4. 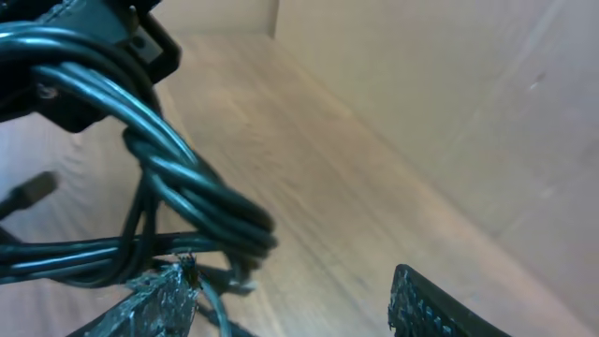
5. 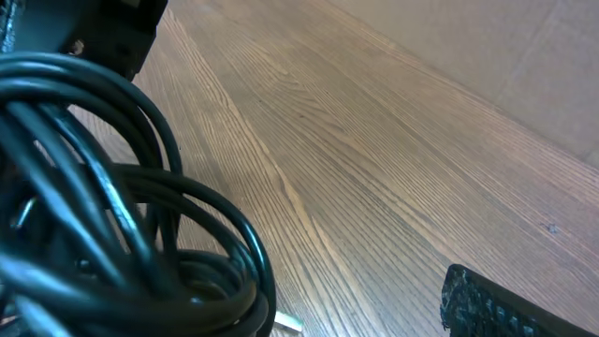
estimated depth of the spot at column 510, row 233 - 35 cm
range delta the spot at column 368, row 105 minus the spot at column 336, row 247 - 17 cm
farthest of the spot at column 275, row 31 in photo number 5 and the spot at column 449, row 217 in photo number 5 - the spot at column 275, row 31 in photo number 5
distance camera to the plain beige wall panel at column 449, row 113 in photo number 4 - 52 cm
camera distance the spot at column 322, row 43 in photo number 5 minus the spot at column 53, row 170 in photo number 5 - 59 cm
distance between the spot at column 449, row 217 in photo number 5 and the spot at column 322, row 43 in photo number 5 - 46 cm
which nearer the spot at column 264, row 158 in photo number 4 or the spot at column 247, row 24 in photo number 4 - the spot at column 264, row 158 in photo number 4
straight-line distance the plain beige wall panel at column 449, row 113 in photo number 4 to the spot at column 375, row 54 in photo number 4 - 21 cm
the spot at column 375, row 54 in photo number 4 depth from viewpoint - 64 cm
